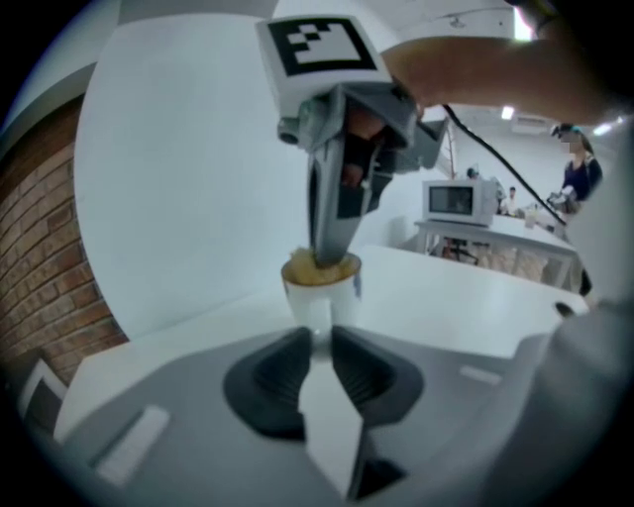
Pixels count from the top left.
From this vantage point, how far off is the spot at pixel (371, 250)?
The range from the camera to the spot at pixel (371, 250) is 0.403 meters.
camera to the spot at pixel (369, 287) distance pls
The distance from the camera to the spot at pixel (369, 287) is 0.245 meters.
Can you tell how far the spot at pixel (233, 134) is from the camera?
The spot at pixel (233, 134) sits 0.198 meters from the camera.
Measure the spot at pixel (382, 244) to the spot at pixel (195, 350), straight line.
In the real scene, the spot at pixel (382, 244) and the spot at pixel (195, 350) are separated by 0.983 meters, point to point.
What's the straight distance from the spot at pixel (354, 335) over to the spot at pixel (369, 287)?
The segment joining the spot at pixel (354, 335) and the spot at pixel (369, 287) has a length of 0.169 meters.
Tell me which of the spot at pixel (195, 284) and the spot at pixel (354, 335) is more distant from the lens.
In this photo, of the spot at pixel (195, 284) and the spot at pixel (354, 335), the more distant one is the spot at pixel (195, 284).
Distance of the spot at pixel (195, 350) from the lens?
The camera depth at the spot at pixel (195, 350) is 0.146 meters.
